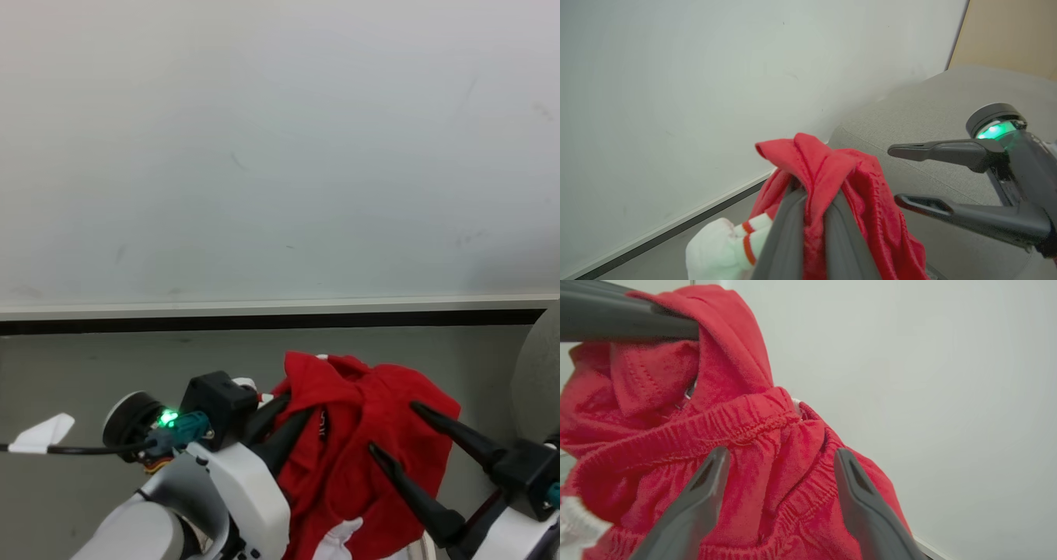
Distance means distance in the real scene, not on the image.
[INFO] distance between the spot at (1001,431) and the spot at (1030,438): 3.6 cm
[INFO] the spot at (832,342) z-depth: 53.1 cm
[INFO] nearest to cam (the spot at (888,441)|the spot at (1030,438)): the spot at (1030,438)
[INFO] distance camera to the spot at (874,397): 50.7 cm
